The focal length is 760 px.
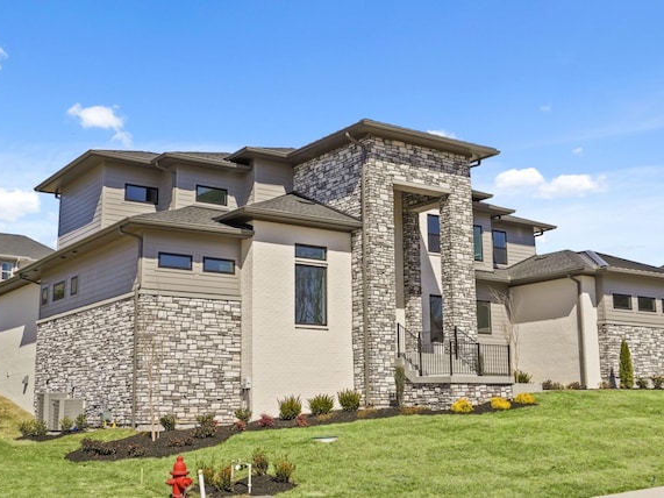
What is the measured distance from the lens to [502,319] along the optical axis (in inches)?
1132

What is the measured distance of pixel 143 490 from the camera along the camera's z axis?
38.9 feet

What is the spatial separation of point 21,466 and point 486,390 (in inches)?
467

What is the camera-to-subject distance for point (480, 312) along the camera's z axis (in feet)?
92.8

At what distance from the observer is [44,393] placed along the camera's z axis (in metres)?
22.4

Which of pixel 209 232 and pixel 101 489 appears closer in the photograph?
pixel 101 489

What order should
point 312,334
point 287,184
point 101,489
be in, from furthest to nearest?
point 287,184 > point 312,334 > point 101,489

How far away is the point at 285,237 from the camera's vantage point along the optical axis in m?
21.2

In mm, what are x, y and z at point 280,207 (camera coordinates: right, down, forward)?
(-1454, -1174, 21685)

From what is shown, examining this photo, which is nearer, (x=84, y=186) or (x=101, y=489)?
(x=101, y=489)

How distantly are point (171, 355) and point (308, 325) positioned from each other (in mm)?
3853

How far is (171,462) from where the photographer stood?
46.6 feet

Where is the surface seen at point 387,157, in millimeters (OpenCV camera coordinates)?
(1634, -2672, 22299)

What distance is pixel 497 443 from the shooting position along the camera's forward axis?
14.6 metres

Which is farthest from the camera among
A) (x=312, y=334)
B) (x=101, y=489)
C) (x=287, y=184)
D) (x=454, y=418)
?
(x=287, y=184)

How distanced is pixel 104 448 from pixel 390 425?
20.1ft

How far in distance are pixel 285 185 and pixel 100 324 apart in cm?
736

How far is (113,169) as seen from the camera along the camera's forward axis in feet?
79.8

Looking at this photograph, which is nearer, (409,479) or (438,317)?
(409,479)

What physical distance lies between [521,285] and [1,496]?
21.3 meters

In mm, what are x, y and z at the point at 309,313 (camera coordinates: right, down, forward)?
(-615, 1798, 21256)

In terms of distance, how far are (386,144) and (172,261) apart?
23.2ft

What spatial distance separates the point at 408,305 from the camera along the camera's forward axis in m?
24.2
